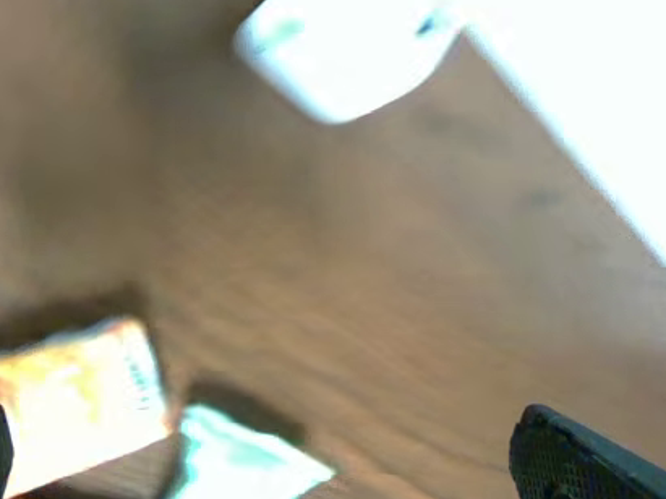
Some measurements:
The alignment correction needed for the teal-labelled package @ [247, 477] in the tool frame is 0.4 centimeters left and 13.8 centimeters down.
The lateral correction needed for the snack packet @ [75, 386] is to the left.
